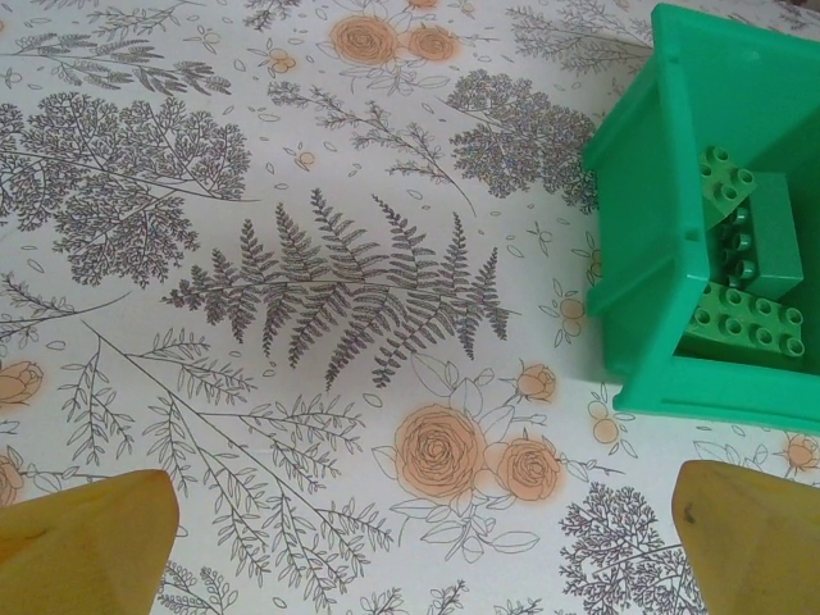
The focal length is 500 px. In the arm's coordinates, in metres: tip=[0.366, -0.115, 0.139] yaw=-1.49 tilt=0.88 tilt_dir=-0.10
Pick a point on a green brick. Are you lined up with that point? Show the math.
Green brick: at (759, 256)
Spot straight below the gripper: (362, 511)
Offset right in the picture ≈ 0.190 m
Offset up in the picture ≈ 0.114 m
Picture right, in the arm's axes = (cos(yaw), sin(yaw)) = (cos(-1.49), sin(-1.49)) = (0.081, -0.997)
Picture up, in the arm's axes = (-sin(yaw), cos(yaw)) = (0.997, 0.081)
Move = offset right × picture right + offset up × picture up = 0.190 × (0.081, -0.997) + 0.114 × (0.997, 0.081) = (0.129, -0.180) m
New position = tip + move = (0.366, -0.115) + (0.129, -0.180) = (0.495, -0.295) m
Distance to move = √(0.129² + (-0.180)²) = 0.221 m
Lined up (within 0.02 m)? 0.221 ≥ 0.02, so no
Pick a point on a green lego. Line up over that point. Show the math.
Green lego: at (727, 185)
Spot straight below the gripper: (362, 511)
Offset right in the picture ≈ 0.170 m
Offset up in the picture ≈ 0.146 m
Picture right, in the arm's axes = (cos(yaw), sin(yaw)) = (cos(-1.49), sin(-1.49)) = (0.081, -0.997)
Picture up, in the arm's axes = (-sin(yaw), cos(yaw)) = (0.997, 0.081)
Move = offset right × picture right + offset up × picture up = 0.170 × (0.081, -0.997) + 0.146 × (0.997, 0.081) = (0.159, -0.158) m
New position = tip + move = (0.366, -0.115) + (0.159, -0.158) = (0.525, -0.273) m
Distance to move = √(0.159² + (-0.158)²) = 0.224 m
Lined up to begin with (within 0.02 m)? 0.224 ≥ 0.02, so no
